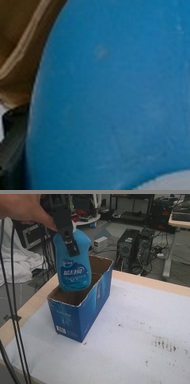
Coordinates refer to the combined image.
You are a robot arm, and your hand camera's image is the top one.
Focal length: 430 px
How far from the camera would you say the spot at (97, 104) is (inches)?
About 3.3 inches
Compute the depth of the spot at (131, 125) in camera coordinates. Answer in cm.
About 7.9 centimeters
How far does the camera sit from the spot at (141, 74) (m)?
About 0.083 meters
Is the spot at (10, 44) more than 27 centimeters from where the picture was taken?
Yep
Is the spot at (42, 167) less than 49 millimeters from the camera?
Nope
